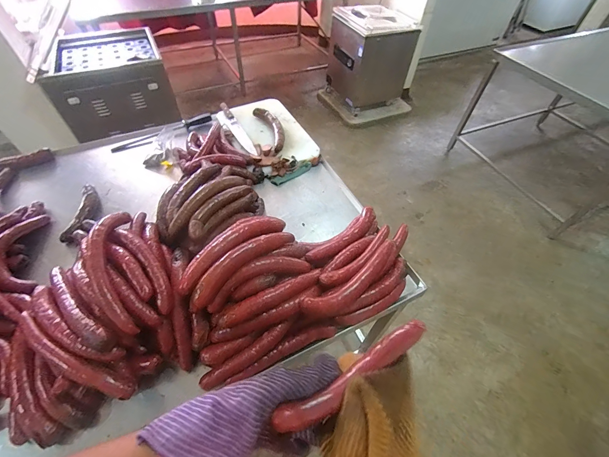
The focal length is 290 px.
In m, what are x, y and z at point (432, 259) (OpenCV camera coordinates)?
(0.817, 0.200, 1.841)

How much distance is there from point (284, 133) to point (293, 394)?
39.04 inches

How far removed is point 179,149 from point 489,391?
1.77m

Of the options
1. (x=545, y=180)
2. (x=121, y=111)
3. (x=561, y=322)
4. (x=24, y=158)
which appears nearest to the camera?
(x=24, y=158)

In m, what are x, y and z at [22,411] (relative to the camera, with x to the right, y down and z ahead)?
(-0.552, 0.358, 0.563)

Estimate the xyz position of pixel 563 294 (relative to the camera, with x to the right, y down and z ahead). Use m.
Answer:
(1.514, 0.386, 1.683)

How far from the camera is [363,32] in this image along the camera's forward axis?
2.26 meters

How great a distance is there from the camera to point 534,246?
1888 millimetres

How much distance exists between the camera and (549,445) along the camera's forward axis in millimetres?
1266

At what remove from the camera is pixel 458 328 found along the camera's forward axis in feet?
5.07

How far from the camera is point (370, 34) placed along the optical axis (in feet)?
7.25

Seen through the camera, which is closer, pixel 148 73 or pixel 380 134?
pixel 148 73

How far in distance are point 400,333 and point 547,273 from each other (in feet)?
6.25

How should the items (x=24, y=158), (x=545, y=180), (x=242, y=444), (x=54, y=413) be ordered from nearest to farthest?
(x=242, y=444) < (x=54, y=413) < (x=24, y=158) < (x=545, y=180)

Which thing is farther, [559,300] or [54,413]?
[559,300]

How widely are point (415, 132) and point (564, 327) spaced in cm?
181.3

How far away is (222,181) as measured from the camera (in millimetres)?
824

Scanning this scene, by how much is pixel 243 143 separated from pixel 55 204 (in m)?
0.67

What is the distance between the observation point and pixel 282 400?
404 millimetres

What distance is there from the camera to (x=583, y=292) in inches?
65.37

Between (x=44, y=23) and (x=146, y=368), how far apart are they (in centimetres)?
193.9

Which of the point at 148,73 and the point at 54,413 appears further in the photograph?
the point at 148,73

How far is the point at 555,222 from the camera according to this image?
194.2 centimetres
